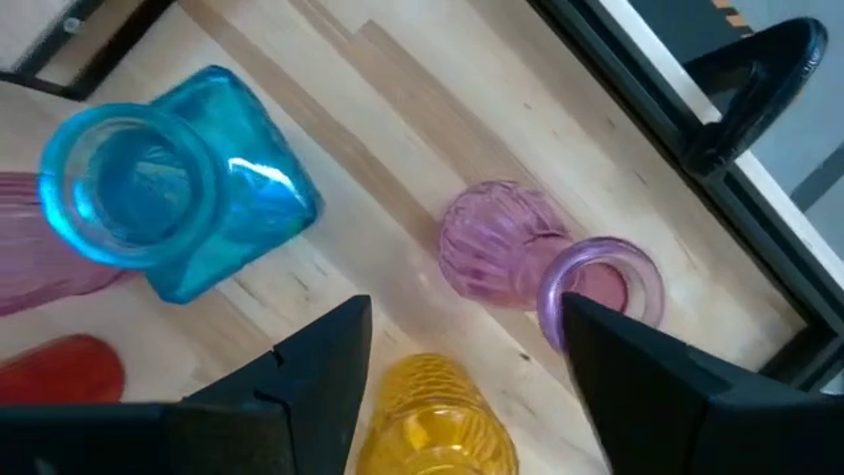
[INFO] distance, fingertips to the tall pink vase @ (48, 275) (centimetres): 18
